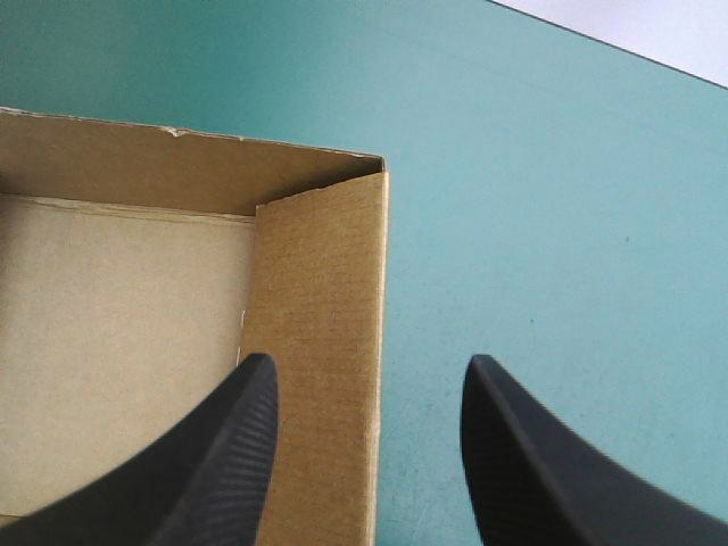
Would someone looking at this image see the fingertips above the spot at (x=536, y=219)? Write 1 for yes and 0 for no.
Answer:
0.
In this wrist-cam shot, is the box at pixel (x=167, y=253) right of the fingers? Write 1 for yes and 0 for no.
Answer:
0
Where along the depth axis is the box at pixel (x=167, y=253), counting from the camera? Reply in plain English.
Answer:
The camera is separated from the box at pixel (x=167, y=253) by 34.4 cm.
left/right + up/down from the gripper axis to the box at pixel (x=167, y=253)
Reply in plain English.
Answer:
In the gripper's own frame, pointing the fingers straight at the box at pixel (x=167, y=253) calls for a shift of 12.1 cm to the left and 5.2 cm down.
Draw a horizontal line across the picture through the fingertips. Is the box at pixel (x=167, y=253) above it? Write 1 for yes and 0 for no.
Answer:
1.
